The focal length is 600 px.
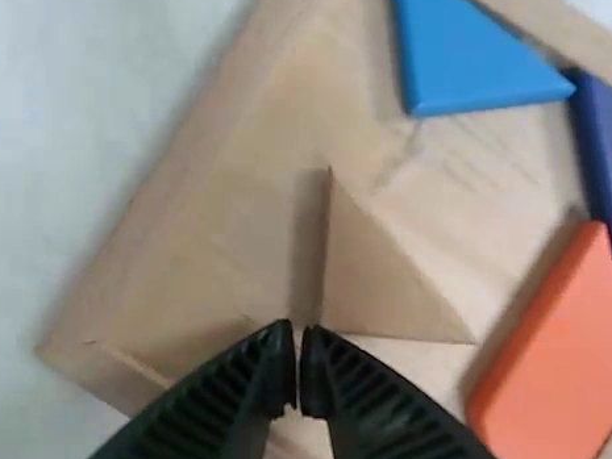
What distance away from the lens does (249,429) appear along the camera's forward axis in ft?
0.331

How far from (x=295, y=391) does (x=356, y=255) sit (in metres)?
0.032

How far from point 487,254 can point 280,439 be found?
6.2 cm

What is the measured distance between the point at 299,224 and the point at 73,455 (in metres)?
0.072

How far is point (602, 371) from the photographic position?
12.5 centimetres

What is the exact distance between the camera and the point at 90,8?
0.137 m

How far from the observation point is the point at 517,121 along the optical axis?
0.134m

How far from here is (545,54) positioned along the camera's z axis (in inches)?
5.13

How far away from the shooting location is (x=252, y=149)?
13.3cm

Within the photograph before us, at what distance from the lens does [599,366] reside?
0.125 meters

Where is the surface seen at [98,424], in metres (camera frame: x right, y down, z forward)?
(-0.046, 0.043, 0.132)

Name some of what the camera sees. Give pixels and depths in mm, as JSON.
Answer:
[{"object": "tray", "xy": [179, 249], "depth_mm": 132}, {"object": "light blue triangle", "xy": [462, 38], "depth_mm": 129}, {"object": "orange parallelogram", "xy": [567, 361], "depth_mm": 126}, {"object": "plain wood triangle", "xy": [370, 275], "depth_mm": 133}]

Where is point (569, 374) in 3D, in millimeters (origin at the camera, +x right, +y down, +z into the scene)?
(56, 31, 126)

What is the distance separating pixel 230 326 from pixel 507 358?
61 mm

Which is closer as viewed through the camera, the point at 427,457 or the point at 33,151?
the point at 427,457

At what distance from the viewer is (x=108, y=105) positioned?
5.35 inches

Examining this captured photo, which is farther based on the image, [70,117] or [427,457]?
[70,117]

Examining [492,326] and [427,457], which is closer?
[427,457]
